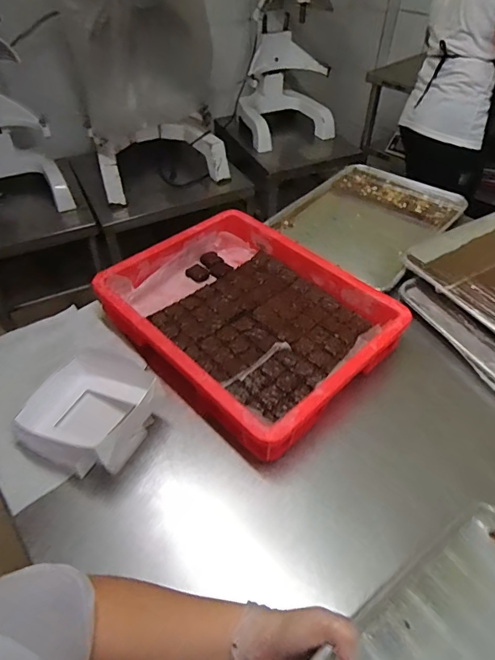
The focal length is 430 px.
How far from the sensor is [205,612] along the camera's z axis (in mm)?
398

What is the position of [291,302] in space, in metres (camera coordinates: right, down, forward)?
(0.081, -0.051, 0.801)

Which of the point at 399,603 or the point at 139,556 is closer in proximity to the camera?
the point at 399,603

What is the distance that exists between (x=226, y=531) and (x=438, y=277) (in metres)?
0.570

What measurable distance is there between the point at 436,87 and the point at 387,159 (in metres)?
0.594

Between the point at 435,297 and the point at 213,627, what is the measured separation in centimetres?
63.1

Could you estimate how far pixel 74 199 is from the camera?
1800mm

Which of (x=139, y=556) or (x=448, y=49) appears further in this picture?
(x=448, y=49)

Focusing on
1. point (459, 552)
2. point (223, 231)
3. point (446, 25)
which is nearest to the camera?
point (459, 552)

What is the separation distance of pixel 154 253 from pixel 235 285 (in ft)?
0.544

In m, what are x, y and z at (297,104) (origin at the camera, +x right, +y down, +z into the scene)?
(0.243, -1.102, 2.121)

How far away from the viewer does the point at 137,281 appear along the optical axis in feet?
2.674

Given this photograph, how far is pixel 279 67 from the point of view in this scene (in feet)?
6.599

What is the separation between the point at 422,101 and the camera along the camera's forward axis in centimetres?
144.9

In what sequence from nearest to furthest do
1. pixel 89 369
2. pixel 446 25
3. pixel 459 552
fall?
1. pixel 459 552
2. pixel 89 369
3. pixel 446 25

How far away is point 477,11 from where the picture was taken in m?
1.274

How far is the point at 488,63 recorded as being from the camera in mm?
1308

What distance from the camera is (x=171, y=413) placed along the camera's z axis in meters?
0.642

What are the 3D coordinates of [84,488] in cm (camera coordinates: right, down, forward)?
(-22.2, 21.6, 59.3)

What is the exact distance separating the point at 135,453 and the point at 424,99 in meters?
1.459

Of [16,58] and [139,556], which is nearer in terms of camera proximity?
[139,556]

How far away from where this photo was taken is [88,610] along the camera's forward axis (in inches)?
13.46

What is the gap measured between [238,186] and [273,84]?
2.076 ft
